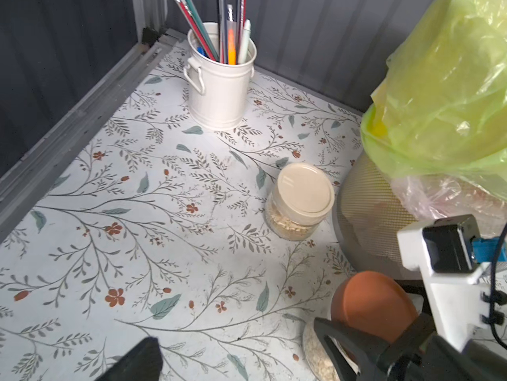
Question: In pixel coordinates where y counts downward from the top row, which of the jar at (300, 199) or the terracotta lid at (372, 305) has the smaller y value?
[a] the jar [b] the terracotta lid
Answer: [a]

Question: If a scanner read this picture from top to bottom, which of the jar or the terracotta lid would get scanned last?
[a] the jar [b] the terracotta lid
Answer: [b]

Question: Suppose a fan blew on the terracotta lid from the side that faces away from the centre of the picture. Which way would it get pushed, left or right?
[a] right [b] left
Answer: [b]

Question: To close the sideways distance to the terracotta lid, should the arm shift right or left as seen by the wrist camera?
[a] left [b] right
Answer: [b]

